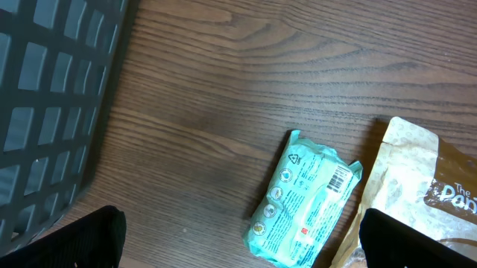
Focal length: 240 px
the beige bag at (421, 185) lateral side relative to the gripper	Right.
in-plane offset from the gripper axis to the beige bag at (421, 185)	15.1 cm to the right, 5.2 cm down.
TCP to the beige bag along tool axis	8.8 cm.
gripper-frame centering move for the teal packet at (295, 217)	5.3 cm to the right, 9.8 cm down.
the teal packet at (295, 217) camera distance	22.8 cm.
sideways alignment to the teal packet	5.3 cm to the right.
